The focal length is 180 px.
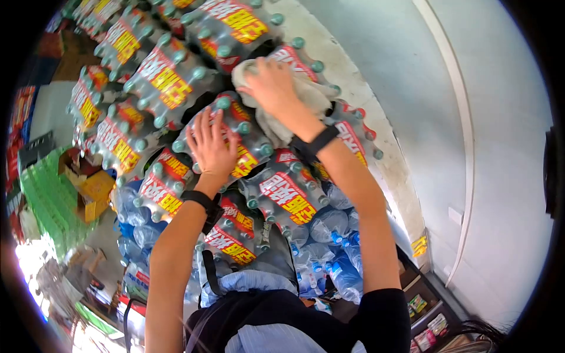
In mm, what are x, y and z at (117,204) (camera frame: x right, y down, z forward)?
(-935, 178, 697)

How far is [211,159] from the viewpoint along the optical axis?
1.123ft

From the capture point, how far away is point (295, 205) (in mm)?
449

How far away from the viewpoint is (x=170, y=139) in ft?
1.411

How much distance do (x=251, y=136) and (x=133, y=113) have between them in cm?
32.6

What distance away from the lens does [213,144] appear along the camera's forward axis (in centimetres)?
32.9

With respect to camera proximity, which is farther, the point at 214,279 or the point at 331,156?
the point at 214,279

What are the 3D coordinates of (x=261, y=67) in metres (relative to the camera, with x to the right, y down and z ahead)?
(-0.035, -0.185, 0.277)

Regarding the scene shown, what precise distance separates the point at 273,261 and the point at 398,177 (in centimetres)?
66.5

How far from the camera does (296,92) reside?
1.001ft

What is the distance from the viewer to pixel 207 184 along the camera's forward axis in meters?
0.326

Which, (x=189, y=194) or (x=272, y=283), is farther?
(x=272, y=283)

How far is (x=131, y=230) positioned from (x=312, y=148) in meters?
1.224

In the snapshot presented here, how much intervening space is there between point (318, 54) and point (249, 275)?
67.7 centimetres

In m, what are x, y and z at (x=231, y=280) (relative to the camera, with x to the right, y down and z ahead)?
(-0.121, 0.260, 0.371)

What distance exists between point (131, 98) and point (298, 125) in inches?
18.43

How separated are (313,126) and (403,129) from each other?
54.4cm

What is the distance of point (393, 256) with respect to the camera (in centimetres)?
20.8

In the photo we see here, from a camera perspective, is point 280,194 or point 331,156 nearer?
point 331,156

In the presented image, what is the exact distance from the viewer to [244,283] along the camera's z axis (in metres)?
0.375

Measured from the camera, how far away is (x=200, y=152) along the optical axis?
0.337 m
